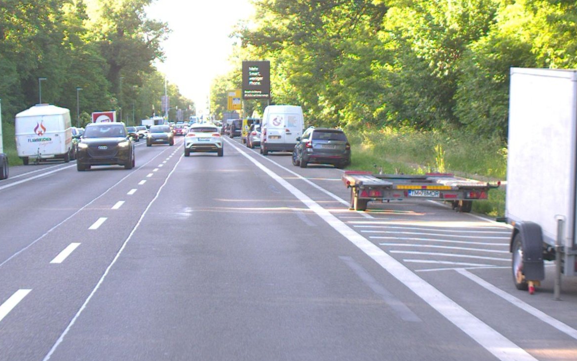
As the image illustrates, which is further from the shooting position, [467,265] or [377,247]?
[377,247]

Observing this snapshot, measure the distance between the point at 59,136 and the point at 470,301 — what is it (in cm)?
5781

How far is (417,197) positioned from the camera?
28265mm

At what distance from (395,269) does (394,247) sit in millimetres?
3187

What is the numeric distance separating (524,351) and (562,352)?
252mm

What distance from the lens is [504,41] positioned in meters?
54.1

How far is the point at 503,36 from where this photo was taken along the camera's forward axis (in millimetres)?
55759

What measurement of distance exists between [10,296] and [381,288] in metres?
3.47

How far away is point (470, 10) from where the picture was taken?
65.5 metres

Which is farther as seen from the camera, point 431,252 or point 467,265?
point 431,252

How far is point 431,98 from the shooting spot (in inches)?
3148

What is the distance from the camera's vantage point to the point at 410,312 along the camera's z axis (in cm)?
1413

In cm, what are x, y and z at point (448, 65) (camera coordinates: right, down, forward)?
(621, -443, 6600)

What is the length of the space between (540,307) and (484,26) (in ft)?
169

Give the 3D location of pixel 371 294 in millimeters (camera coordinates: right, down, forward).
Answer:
(751, 1019, 15461)

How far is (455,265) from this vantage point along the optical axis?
18913mm

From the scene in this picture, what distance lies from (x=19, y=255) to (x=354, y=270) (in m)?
4.30

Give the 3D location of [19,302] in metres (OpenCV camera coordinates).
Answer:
(-2.29, 1.03, 14.42)

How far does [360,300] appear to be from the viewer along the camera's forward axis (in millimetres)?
14963

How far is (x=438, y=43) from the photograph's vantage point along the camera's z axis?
2564 inches
